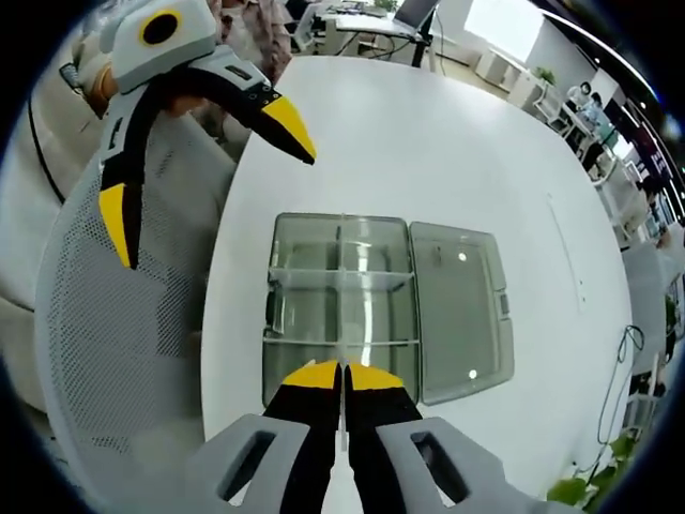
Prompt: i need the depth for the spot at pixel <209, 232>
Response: 24.1 centimetres

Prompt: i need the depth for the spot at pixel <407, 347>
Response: 17.5 centimetres

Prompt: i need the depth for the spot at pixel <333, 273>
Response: 17.0 centimetres

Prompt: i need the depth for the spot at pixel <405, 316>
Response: 18.9 centimetres

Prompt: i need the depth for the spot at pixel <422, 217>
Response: 25.4 centimetres

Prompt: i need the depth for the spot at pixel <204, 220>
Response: 23.5 centimetres

